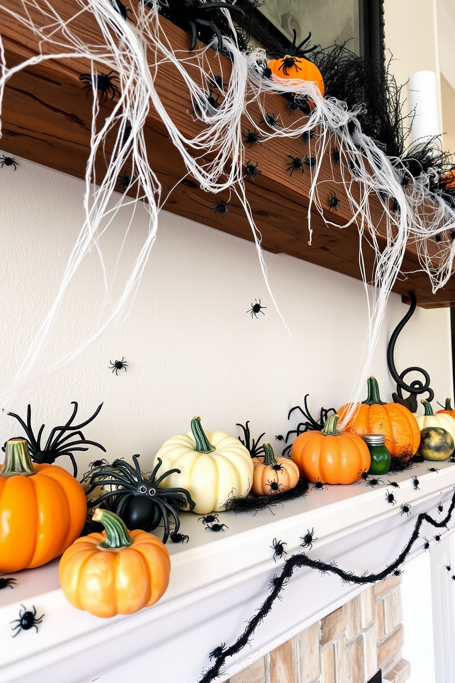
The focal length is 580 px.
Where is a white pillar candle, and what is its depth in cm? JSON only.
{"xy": [424, 105], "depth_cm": 115.0}
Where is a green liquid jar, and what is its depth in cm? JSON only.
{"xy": [378, 453], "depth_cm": 92.2}
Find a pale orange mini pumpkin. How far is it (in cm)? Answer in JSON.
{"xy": [274, 474], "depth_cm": 77.7}
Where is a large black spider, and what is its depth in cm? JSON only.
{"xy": [141, 496], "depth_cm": 62.2}
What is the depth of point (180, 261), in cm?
89.8
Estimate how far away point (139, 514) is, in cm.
61.0
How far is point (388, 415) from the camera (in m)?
1.034
